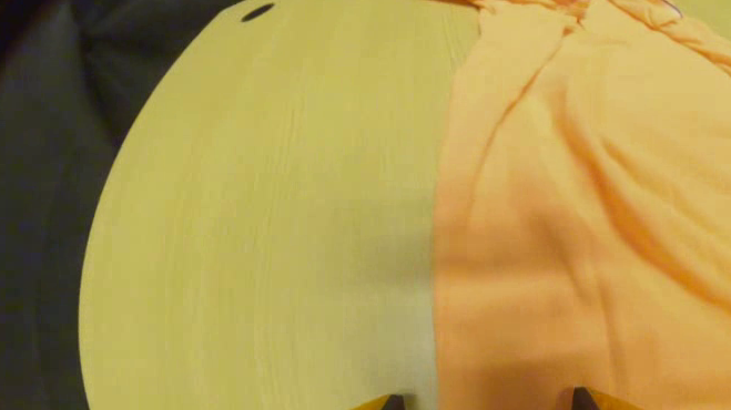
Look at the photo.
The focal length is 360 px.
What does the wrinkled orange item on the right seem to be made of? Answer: Soft fabric
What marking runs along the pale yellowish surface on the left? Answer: It has faint, thin lines like wood grain.
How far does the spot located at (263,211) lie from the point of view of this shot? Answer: 221 mm
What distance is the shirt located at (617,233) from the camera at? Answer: 136 mm
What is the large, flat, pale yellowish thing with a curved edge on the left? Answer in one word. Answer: Table
